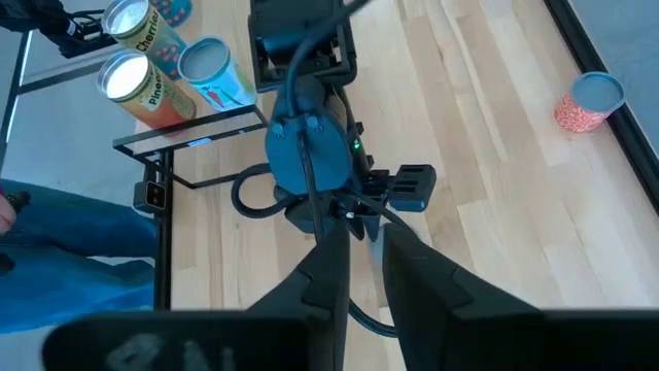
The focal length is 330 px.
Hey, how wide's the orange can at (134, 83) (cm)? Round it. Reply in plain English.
For the orange can at (134, 83), the width is 6 cm.

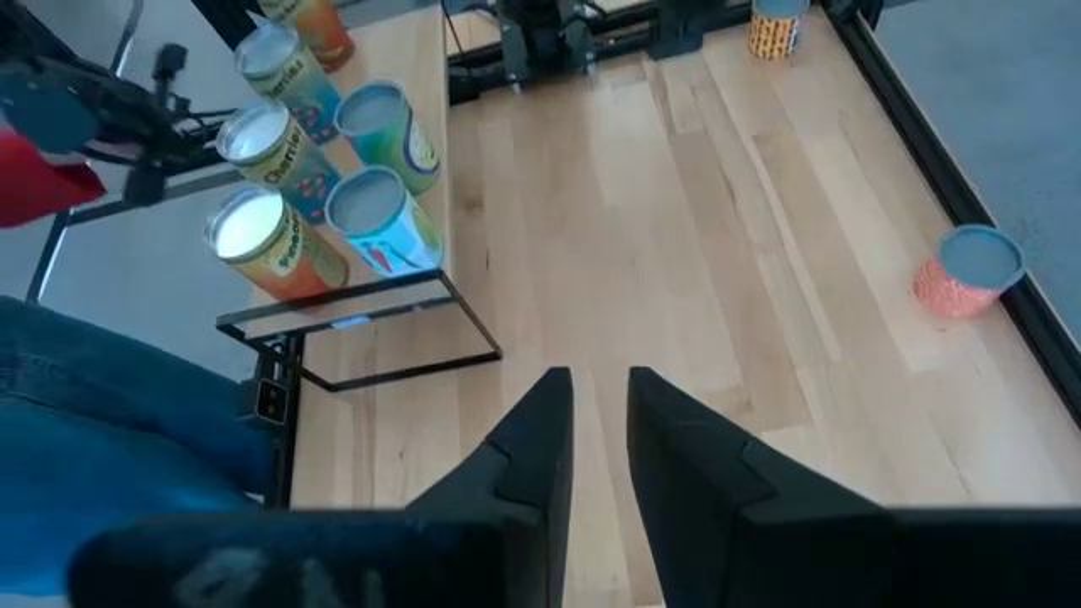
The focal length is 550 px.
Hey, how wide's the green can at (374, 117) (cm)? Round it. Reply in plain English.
For the green can at (374, 117), the width is 6 cm.

